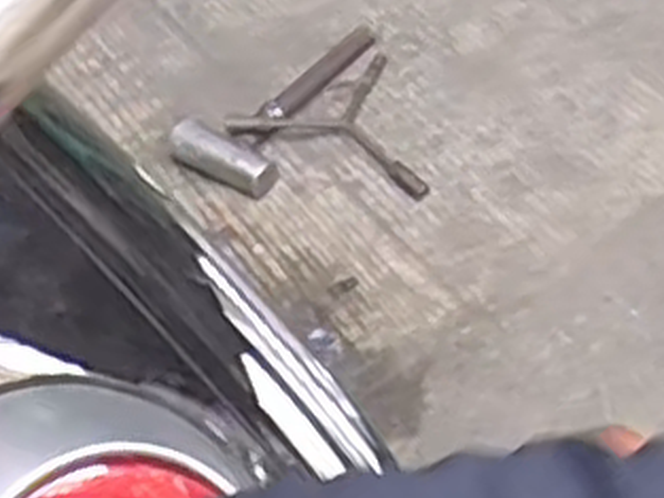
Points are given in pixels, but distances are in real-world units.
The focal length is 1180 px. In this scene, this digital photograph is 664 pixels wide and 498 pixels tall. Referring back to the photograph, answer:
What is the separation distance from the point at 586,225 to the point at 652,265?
81mm

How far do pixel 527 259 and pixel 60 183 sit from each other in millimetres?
853

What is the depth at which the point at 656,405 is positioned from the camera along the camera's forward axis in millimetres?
1082

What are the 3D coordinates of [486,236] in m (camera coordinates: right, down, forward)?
(0.163, -0.013, 1.240)

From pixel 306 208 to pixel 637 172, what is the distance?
362 mm

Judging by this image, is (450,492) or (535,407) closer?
(450,492)

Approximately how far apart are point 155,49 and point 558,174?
0.561 meters

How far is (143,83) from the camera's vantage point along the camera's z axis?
1493mm

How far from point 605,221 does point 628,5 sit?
344 mm

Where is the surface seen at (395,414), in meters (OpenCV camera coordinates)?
(0.062, 0.161, 1.145)

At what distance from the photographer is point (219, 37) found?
1.517 m

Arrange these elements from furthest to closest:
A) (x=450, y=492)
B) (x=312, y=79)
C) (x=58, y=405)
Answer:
(x=312, y=79), (x=58, y=405), (x=450, y=492)

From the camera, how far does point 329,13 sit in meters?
1.476

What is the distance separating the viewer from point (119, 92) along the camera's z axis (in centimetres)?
148.9

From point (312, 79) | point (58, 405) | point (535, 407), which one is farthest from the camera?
point (312, 79)

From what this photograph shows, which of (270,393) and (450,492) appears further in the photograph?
(270,393)

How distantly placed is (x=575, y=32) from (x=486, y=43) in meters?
0.108

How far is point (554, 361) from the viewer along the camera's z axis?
45.66 inches

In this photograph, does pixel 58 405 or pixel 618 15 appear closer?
pixel 58 405

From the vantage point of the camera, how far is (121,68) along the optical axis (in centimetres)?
151.2

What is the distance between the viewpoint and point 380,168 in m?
1.320

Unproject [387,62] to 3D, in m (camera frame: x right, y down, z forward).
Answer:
(0.066, -0.223, 1.417)

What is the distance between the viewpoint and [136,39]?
155.7cm
